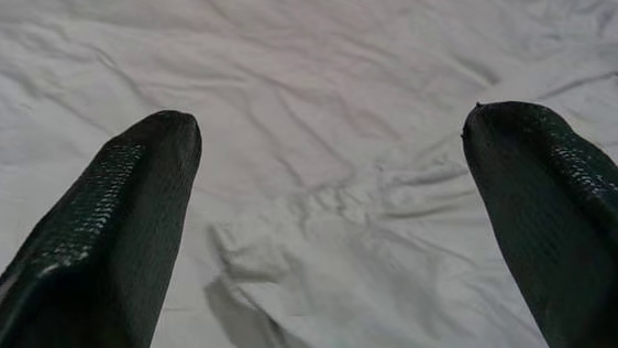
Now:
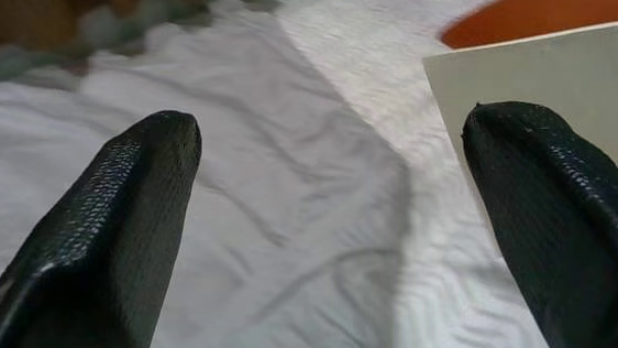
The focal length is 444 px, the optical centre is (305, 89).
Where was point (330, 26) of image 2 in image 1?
out of view
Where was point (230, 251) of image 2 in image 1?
[470, 63]
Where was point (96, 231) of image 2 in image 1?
on the gripper
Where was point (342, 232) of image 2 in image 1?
[601, 58]
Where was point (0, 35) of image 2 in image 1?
out of view
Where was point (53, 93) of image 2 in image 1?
out of view
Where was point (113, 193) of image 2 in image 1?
on the gripper
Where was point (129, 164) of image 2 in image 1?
on the gripper
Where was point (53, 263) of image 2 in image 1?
on the gripper
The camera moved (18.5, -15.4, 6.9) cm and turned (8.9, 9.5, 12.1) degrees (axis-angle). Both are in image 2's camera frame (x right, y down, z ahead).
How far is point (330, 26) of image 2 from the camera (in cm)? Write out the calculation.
Match in image 1: out of view, so can't triangulate
Depth ≈ 92.4 cm
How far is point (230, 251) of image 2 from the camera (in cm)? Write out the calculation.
Match in image 1: (470, 63)
Lens distortion: small
Corrected for the turn = (470, 63) rotated by (-8.9, -9.5, -12.1) degrees = (389, 106)
Parallax in x = 389 − 230 = 159 px
Pixels from centre = 389 − 305 = 84 px
Depth = (focal length × move right − pixels from centre × move ahead) ÷ parallax = (444 × 18.5 − 84 × 6.9) ÷ 159 = (8214 − 579.6) ÷ 159 = 7634.4 ÷ 159 = 48.0 cm
